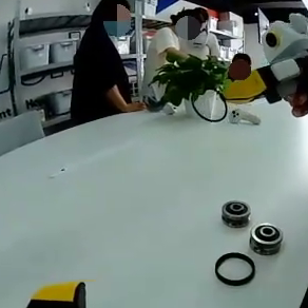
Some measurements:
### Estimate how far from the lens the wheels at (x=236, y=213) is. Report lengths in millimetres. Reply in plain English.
The camera sees the wheels at (x=236, y=213) at a depth of 279 mm.

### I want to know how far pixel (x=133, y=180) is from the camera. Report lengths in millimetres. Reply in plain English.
The camera sees pixel (x=133, y=180) at a depth of 457 mm.

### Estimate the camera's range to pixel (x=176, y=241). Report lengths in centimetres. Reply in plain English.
From where the picture was taken, pixel (x=176, y=241) is about 27.2 cm away.

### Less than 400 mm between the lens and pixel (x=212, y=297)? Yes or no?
yes

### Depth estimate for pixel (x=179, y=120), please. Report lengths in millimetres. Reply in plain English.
The estimated depth of pixel (x=179, y=120) from the camera is 954 mm.

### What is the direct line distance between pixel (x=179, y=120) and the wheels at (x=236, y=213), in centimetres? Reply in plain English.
distance from pixel (x=179, y=120) to the wheels at (x=236, y=213) is roughly 71.1 cm

